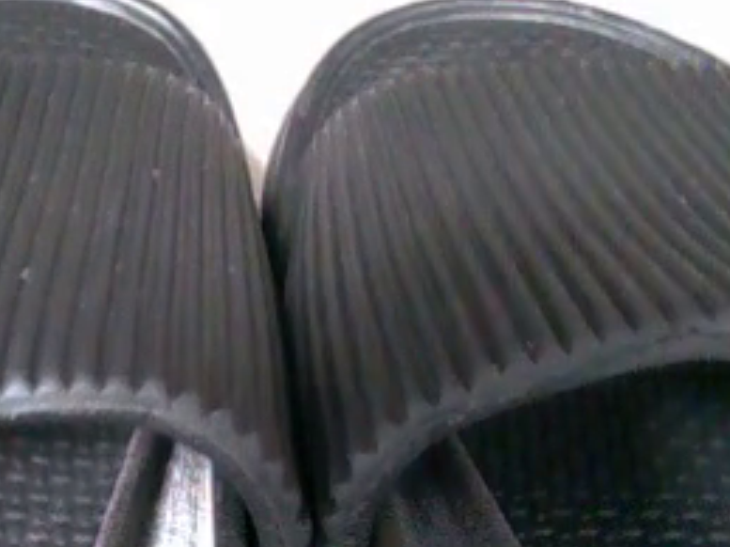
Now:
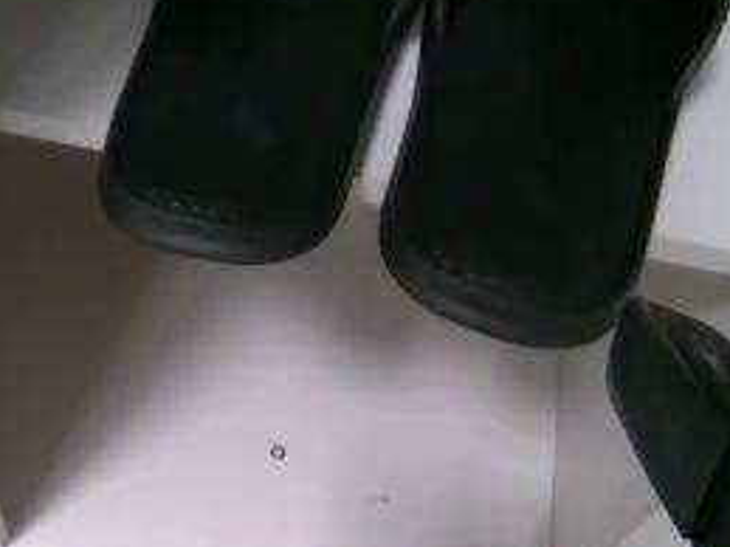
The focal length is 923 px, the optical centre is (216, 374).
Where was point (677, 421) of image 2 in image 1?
on the gripper
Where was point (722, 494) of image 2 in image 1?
on the gripper
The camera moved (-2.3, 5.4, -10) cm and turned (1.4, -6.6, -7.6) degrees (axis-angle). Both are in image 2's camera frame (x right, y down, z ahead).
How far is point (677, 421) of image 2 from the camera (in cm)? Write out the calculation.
In image 1: it moves with the camera, so can't triangulate
Estimated depth ≈ 11.3 cm
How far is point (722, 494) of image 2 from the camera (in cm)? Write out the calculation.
In image 1: it moves with the camera, so can't triangulate
Estimated depth ≈ 10.4 cm
